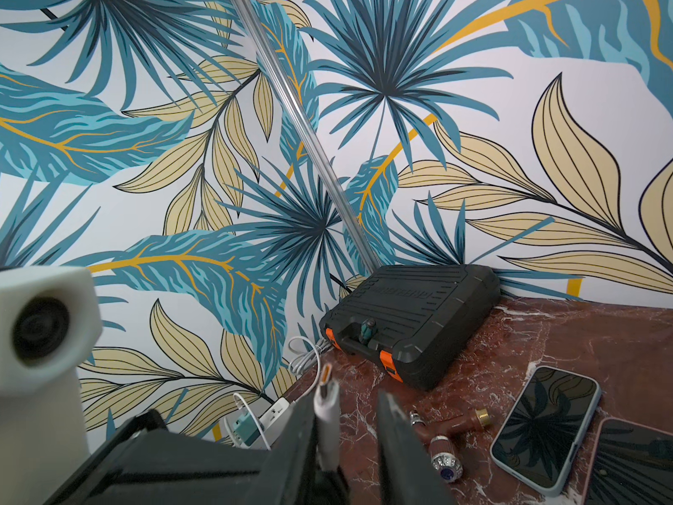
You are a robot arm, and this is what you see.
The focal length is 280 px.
Question: The brown nozzle located at [457, 423] — depth? Measure in m. Tell me briefly.
Answer: From the lens, the brown nozzle located at [457, 423] is about 0.386 meters away.

Question: Tell me the distance from the viewpoint to the pink case located at [648, 463]. Measure in m. Tell me briefly.
Answer: The pink case located at [648, 463] has a depth from the camera of 0.266 meters.

Question: What distance separates point [207, 266] from the camera? Measure in m. Tell me briefly.
Answer: Along the camera's viewing axis, point [207, 266] is 0.693 meters out.

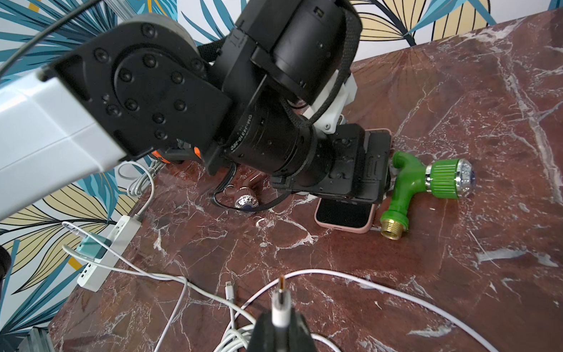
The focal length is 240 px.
Question: Point [295, 42] — depth? Measure in m. Tell me briefly.
Answer: From the lens, point [295, 42] is about 0.153 meters away.

Question: Tell me the distance from the viewpoint to point [561, 53]. Measure in m. Tell me briefly.
Answer: Point [561, 53] has a depth from the camera of 0.293 meters.

Question: What distance separates point [455, 23] from the camera? Measure in m. Tell me briefly.
Answer: Along the camera's viewing axis, point [455, 23] is 0.412 meters out.

